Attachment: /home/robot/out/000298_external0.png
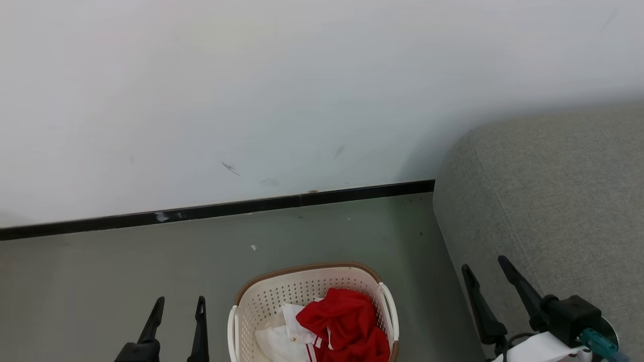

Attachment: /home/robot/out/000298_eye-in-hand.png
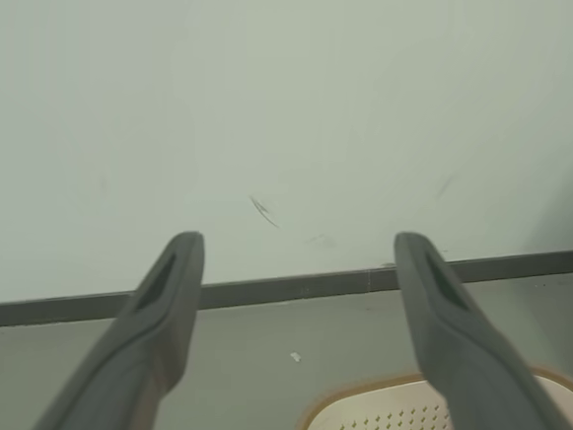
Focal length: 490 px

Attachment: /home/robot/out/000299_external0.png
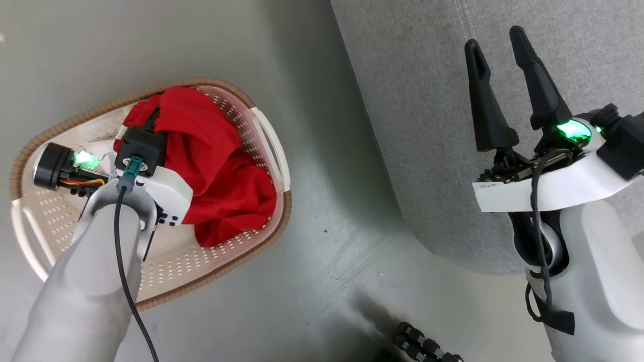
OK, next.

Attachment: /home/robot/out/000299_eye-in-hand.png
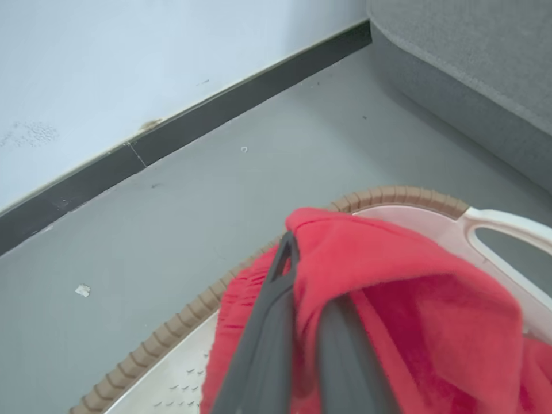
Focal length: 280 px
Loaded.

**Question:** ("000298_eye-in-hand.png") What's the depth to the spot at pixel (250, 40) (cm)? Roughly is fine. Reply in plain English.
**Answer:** It's 53 cm away.

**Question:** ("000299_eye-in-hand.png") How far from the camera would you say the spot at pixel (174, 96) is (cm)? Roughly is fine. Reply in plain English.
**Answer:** Approximately 35 cm.

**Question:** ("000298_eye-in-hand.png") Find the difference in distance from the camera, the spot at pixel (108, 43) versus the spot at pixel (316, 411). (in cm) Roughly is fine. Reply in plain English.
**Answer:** By about 9 cm.

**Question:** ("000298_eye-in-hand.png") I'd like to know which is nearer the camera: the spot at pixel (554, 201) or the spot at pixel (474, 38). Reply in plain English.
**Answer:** The spot at pixel (474, 38) is the nearer one.

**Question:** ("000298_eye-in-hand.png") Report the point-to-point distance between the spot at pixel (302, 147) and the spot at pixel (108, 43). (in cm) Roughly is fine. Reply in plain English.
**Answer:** Estimated: 25 cm.

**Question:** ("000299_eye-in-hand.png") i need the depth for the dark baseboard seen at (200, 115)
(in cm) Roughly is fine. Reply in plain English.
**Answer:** Somewhere near 39 cm.

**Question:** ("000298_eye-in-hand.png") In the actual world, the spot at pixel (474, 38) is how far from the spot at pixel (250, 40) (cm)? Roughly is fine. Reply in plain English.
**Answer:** roughly 26 cm

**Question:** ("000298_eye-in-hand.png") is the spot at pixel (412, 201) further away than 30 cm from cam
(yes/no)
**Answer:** yes

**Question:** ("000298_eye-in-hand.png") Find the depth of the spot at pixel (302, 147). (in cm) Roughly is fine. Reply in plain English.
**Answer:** 61 cm or so.

